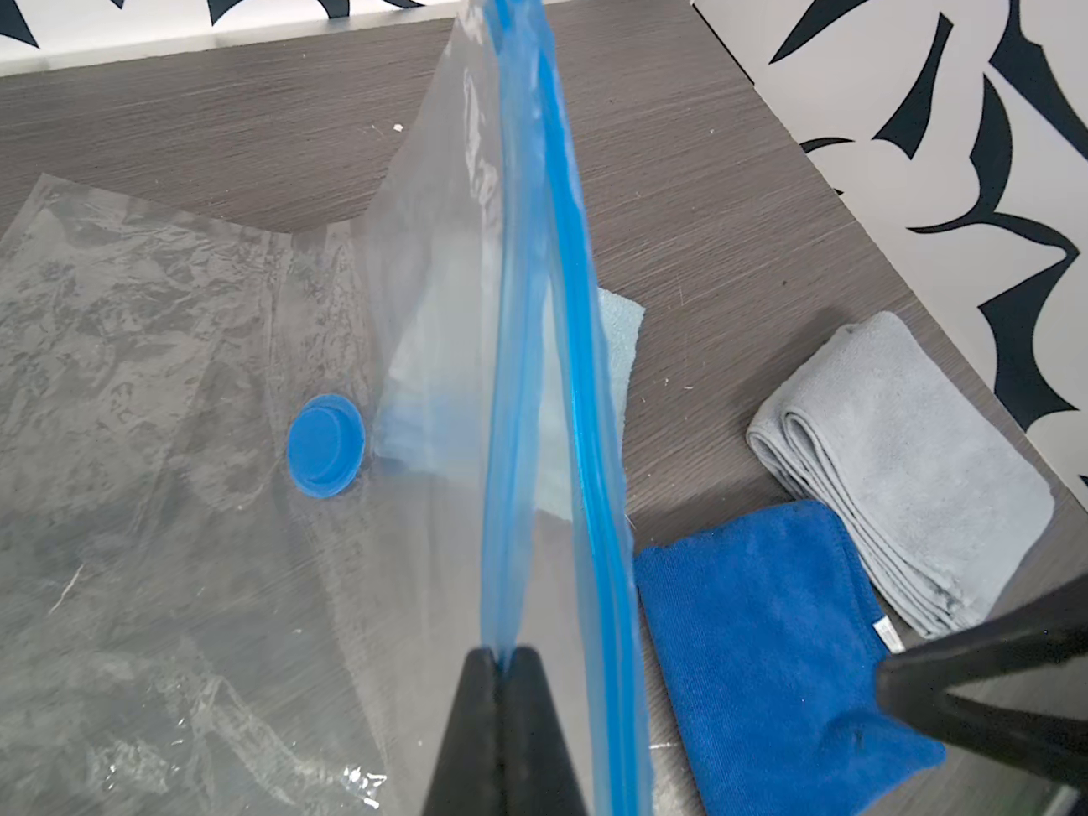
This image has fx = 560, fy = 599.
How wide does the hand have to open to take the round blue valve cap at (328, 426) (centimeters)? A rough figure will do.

Probably around 4 cm.

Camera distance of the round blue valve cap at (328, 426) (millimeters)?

About 310 mm from the camera.

